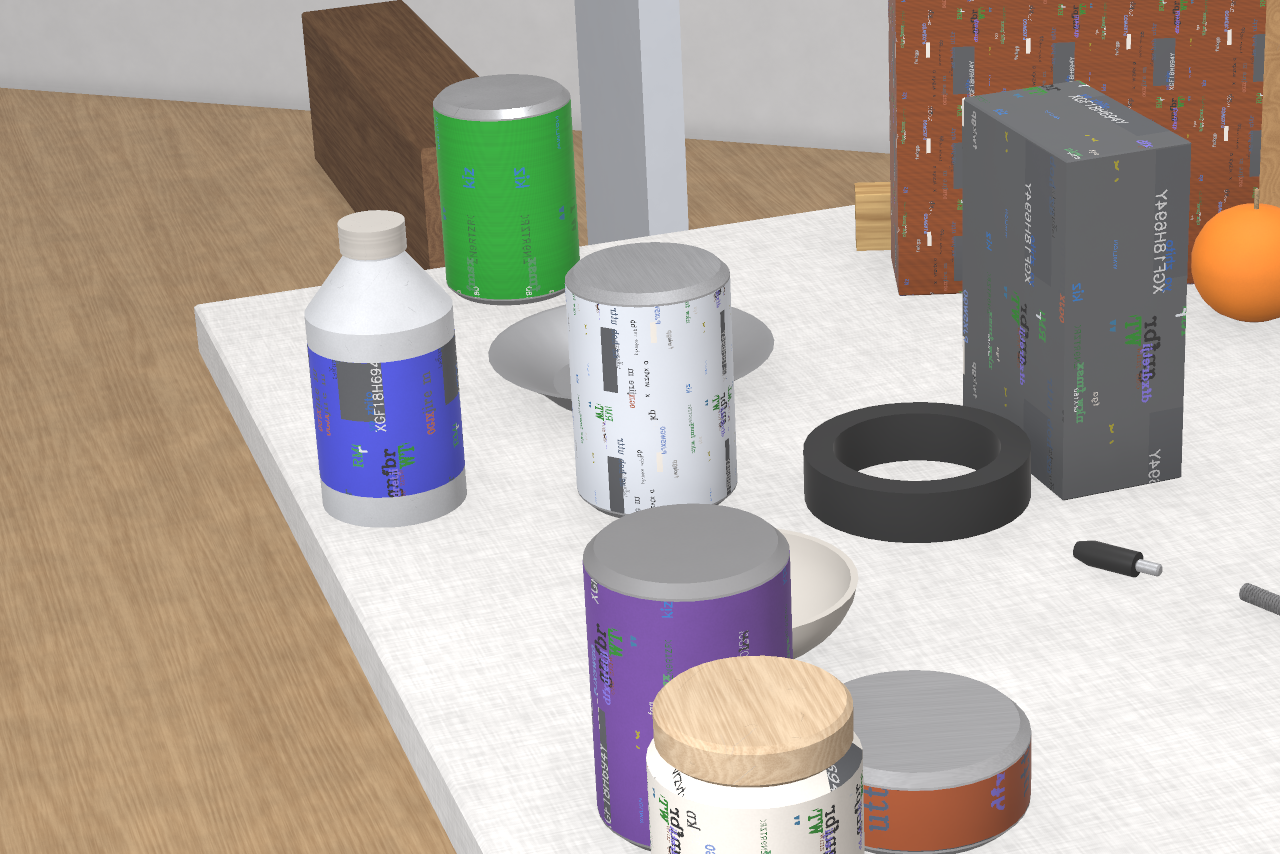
Euclidean the box at pixel (x=1076, y=282)–the can at pixel (x=506, y=188) ... 1.3 feet
closer to viewer the plug at pixel (x=1114, y=559) vs the can at pixel (x=506, y=188) ... the plug
the plug at pixel (x=1114, y=559) to pixel (x=573, y=600) straight line ... 0.8 feet
